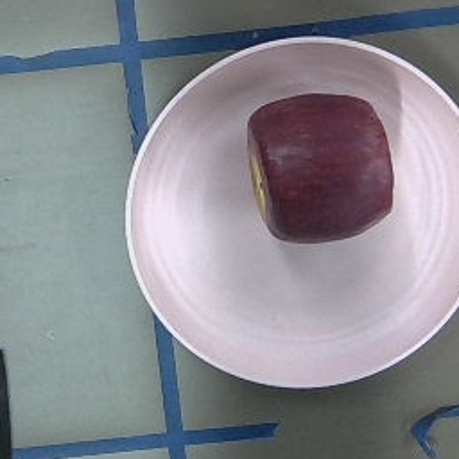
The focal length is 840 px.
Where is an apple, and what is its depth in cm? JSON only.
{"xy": [316, 146], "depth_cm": 39.9}
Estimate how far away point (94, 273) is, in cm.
49.3
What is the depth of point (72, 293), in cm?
49.5
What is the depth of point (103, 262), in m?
0.491
